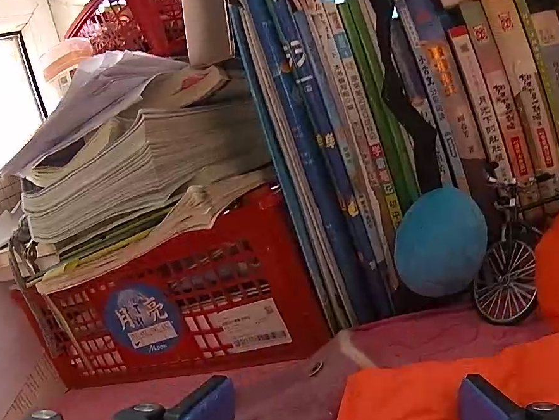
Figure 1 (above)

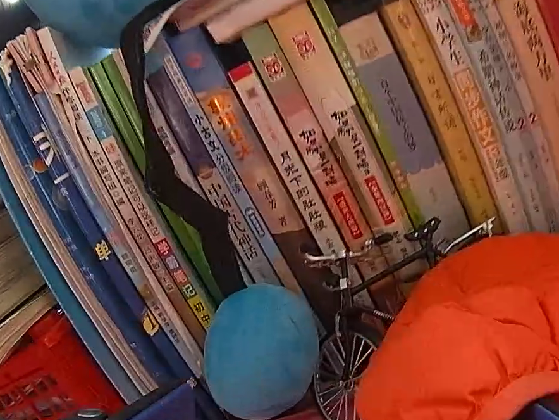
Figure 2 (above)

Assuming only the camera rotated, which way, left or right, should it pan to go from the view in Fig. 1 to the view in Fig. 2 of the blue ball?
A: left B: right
B
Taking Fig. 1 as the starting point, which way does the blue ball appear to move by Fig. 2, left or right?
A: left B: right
A
